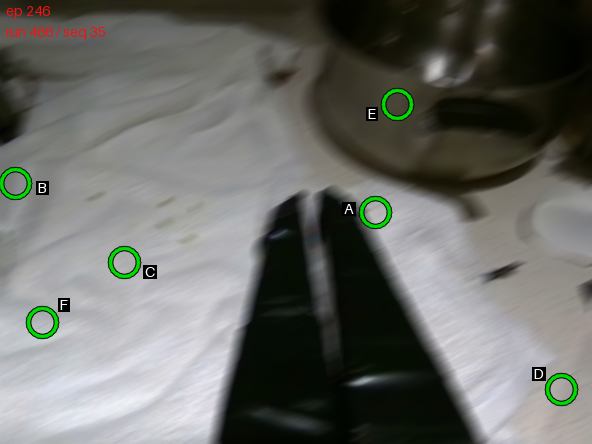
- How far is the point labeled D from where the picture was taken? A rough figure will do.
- approximately 35 cm
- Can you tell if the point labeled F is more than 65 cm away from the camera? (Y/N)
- N
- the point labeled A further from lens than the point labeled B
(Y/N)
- N
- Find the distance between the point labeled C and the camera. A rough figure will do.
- approximately 39 cm
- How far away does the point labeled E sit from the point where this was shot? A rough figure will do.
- approximately 43 cm
